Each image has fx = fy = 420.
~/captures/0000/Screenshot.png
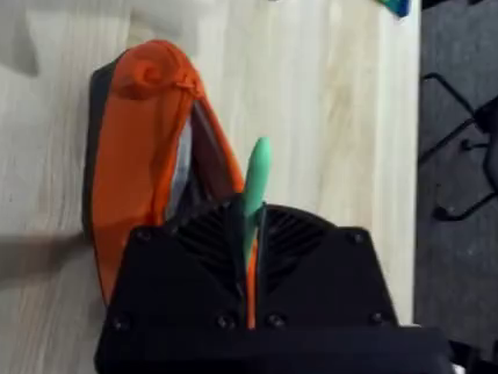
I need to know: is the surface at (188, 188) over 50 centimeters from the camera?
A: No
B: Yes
A

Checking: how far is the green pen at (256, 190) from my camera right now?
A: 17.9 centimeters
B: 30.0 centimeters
A

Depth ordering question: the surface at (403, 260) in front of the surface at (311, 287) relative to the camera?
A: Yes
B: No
B

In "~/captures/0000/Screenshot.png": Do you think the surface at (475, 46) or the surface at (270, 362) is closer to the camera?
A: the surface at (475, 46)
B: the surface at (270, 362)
B

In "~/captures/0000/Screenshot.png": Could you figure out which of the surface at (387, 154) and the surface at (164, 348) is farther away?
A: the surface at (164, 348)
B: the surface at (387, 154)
B

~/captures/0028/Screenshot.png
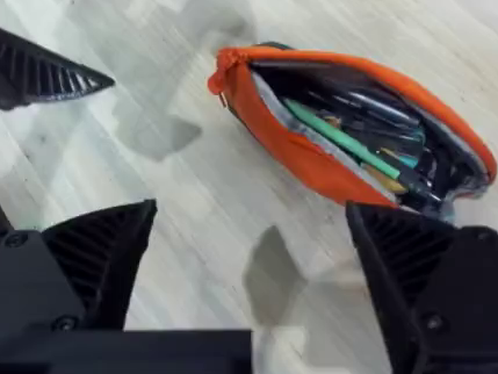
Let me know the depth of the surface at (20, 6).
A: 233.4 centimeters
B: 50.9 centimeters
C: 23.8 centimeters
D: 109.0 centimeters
B

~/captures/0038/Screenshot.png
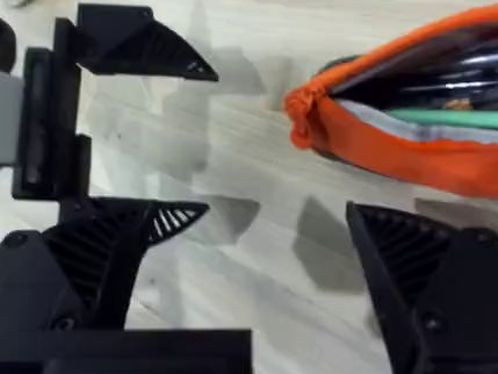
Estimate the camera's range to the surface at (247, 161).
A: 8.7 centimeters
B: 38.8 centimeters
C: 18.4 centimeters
B

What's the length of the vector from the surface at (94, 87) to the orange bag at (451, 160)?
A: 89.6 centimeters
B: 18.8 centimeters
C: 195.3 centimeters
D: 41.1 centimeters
D

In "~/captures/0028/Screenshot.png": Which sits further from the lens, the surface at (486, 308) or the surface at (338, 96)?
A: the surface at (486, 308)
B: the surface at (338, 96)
B

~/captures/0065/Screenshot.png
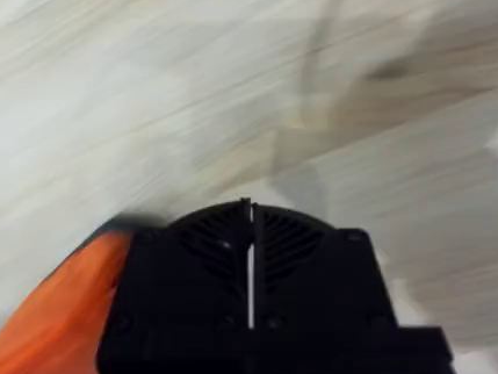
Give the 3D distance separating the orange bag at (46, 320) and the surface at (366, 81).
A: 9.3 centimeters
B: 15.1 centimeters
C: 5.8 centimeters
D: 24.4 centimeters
D

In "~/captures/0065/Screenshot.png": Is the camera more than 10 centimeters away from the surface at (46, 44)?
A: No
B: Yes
B

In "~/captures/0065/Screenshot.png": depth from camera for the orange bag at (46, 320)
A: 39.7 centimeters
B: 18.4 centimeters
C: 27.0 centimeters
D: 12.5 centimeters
C

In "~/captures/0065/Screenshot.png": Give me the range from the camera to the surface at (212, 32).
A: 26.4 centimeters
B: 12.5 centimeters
A

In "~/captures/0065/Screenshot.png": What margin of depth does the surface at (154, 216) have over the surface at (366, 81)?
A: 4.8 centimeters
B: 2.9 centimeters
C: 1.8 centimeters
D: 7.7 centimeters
D

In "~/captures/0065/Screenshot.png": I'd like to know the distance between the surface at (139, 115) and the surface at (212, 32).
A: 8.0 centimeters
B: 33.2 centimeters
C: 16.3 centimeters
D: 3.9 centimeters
A

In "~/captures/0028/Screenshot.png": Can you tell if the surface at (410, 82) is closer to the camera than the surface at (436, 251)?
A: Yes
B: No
B

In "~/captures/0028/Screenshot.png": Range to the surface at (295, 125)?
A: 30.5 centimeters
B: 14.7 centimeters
A

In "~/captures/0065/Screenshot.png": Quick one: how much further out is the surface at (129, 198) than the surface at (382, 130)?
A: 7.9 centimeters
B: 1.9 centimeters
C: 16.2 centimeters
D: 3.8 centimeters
A

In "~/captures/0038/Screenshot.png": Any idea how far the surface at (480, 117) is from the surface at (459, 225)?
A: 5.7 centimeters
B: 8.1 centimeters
B

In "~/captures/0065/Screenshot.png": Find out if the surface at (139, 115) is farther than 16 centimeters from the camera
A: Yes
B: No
A

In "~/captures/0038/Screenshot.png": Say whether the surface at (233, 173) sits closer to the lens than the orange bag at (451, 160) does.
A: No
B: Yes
A

